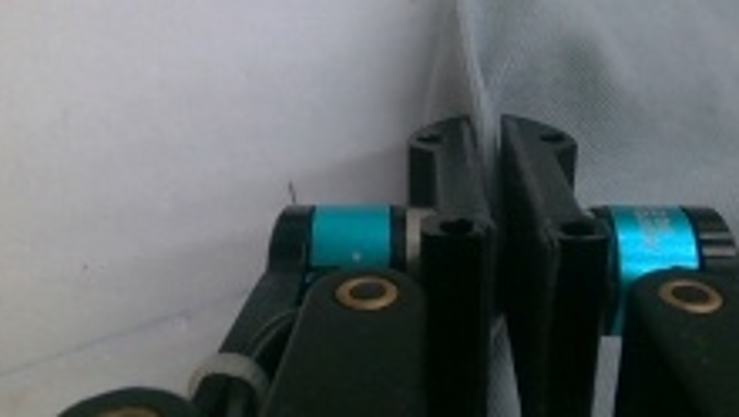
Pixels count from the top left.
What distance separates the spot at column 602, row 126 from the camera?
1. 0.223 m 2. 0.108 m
2. 0.108 m
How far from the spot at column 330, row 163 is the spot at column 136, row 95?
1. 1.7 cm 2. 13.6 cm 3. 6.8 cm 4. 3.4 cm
4. 3.4 cm
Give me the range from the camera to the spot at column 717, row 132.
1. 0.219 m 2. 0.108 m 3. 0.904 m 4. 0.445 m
2. 0.108 m
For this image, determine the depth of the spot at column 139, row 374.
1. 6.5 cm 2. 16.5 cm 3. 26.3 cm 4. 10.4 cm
4. 10.4 cm
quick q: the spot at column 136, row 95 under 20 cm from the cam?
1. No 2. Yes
2. Yes
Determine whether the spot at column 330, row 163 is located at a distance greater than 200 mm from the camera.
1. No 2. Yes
1. No
